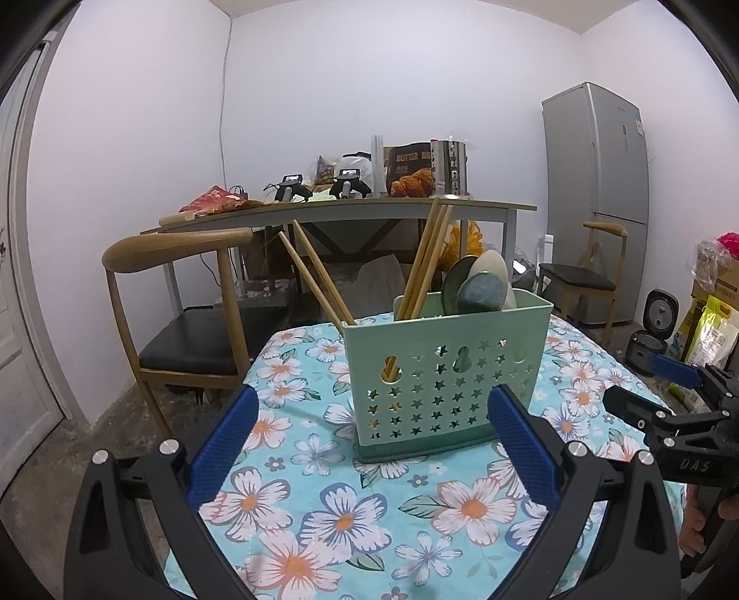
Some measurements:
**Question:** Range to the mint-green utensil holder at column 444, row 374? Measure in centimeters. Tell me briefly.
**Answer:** Depth: 21.9 cm.

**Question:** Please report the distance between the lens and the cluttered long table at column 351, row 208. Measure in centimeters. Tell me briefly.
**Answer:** About 67.9 cm from the camera.

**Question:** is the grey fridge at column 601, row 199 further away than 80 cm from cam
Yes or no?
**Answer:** yes

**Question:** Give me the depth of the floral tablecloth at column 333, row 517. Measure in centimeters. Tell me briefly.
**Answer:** About 18.0 cm from the camera.

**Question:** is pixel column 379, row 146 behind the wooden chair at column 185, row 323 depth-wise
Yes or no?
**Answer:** yes

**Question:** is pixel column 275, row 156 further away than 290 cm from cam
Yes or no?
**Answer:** no

